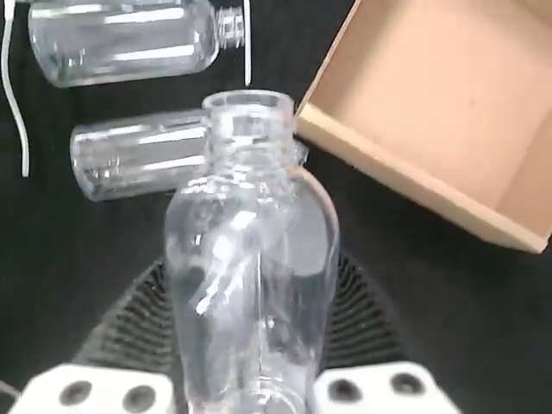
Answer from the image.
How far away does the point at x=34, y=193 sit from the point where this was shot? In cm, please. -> 24.3 cm
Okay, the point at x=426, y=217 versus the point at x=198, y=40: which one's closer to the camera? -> the point at x=198, y=40
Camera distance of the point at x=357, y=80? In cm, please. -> 25.2 cm
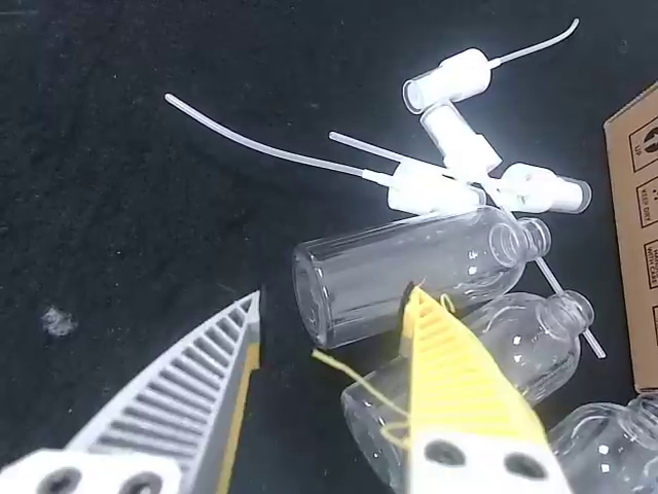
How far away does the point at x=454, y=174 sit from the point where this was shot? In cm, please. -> 22.7 cm
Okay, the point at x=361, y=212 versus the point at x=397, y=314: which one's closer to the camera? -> the point at x=397, y=314
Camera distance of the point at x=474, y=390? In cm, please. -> 9.8 cm
